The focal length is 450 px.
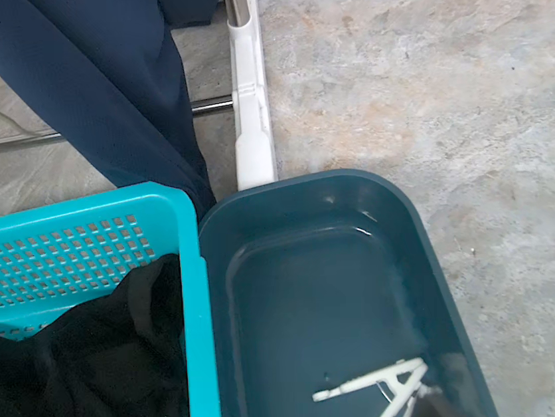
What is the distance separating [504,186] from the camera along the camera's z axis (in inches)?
15.63

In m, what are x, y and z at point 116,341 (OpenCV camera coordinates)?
(-0.123, 0.092, 0.329)

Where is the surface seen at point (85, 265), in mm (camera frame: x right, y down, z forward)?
(-166, 45, 364)

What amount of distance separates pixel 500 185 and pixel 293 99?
0.643ft

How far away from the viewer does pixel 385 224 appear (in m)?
0.371

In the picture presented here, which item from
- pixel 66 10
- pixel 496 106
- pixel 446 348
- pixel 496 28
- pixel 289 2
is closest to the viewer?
pixel 66 10

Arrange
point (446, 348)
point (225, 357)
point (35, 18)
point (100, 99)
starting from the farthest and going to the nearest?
point (225, 357) → point (446, 348) → point (100, 99) → point (35, 18)

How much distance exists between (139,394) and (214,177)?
20.0 centimetres

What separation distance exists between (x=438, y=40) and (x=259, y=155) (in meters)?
0.227

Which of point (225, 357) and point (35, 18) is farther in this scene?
point (225, 357)

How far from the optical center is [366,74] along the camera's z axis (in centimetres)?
46.2

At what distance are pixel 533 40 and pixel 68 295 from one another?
0.491m

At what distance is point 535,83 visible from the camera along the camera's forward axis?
436mm

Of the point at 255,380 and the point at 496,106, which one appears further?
the point at 496,106

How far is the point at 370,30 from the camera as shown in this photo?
1.601 ft

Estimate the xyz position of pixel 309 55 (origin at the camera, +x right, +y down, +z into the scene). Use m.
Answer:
(0.030, -0.156, 0.484)

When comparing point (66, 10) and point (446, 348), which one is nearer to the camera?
point (66, 10)

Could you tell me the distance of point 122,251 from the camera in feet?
1.173

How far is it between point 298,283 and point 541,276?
0.175 metres

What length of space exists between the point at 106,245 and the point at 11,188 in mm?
202

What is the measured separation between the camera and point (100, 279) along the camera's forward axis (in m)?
0.381

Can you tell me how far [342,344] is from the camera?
35.8 cm

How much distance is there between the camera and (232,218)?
1.194 ft
